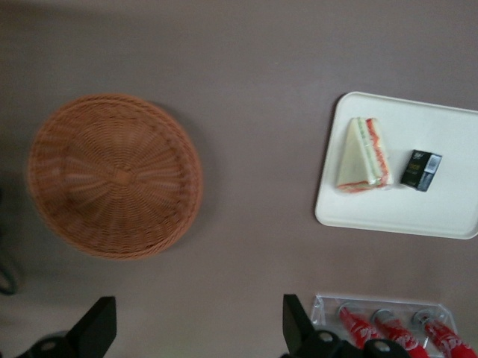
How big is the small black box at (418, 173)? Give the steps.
Actual span ≈ 7.1 cm
Edges: (412, 187), (428, 152)
Span in the image = sqrt((428 - 412)^2 + (187 - 152)^2) = 38 px
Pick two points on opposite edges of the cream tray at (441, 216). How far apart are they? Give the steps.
Actual span ≈ 26.7 cm
Edges: (395, 231), (408, 101)
Span in the image = sqrt((408 - 395)^2 + (231 - 101)^2) = 131 px
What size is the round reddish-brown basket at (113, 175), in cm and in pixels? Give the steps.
Actual span ≈ 29.6 cm
Edges: (40, 129), (191, 223)
Span in the image = sqrt((191 - 40)^2 + (223 - 129)^2) = 178 px
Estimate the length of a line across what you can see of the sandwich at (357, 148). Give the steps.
Actual span ≈ 13.9 cm
Edges: (352, 118), (365, 190)
Span in the image = sqrt((365 - 352)^2 + (190 - 118)^2) = 73 px
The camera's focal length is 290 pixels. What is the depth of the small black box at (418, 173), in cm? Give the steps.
Distance = focal length * actual span / span in the image = 290 * 7.1 / 38 = 54.2 cm
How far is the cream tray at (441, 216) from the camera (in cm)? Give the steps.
Distance = focal length * actual span / span in the image = 290 * 26.7 / 131 = 59.1 cm
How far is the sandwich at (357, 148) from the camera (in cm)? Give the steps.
Distance = focal length * actual span / span in the image = 290 * 13.9 / 73 = 55.2 cm
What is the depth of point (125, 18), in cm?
48.7
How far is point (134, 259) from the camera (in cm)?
52.6
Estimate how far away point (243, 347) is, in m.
0.65
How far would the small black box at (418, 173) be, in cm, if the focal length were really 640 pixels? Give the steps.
Distance = focal length * actual span / span in the image = 640 * 7.1 / 38 = 119.6 cm
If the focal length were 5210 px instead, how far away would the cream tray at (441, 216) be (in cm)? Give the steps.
Distance = focal length * actual span / span in the image = 5210 * 26.7 / 131 = 1061.9 cm
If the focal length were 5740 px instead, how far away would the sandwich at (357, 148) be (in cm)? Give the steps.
Distance = focal length * actual span / span in the image = 5740 * 13.9 / 73 = 1093.0 cm
